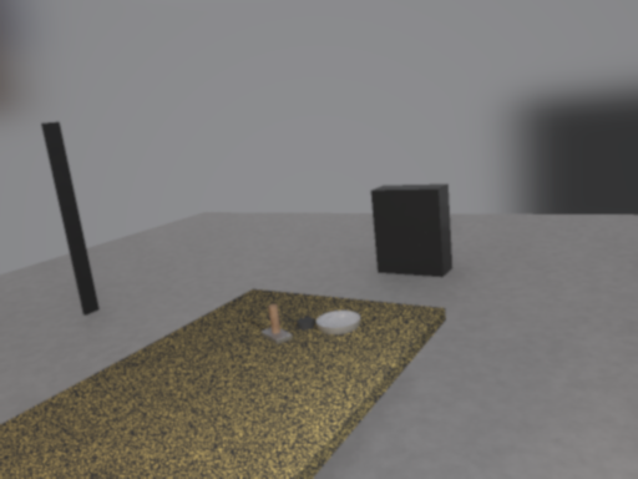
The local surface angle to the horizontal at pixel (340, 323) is 5 deg.
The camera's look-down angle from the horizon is 13 deg.
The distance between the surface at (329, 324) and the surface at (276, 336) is 11.2 cm.
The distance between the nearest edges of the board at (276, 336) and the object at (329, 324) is 5.6 cm.
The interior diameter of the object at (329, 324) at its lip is 8.5 cm.
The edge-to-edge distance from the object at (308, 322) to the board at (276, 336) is 3.4 cm.
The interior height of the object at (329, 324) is 1.1 cm.
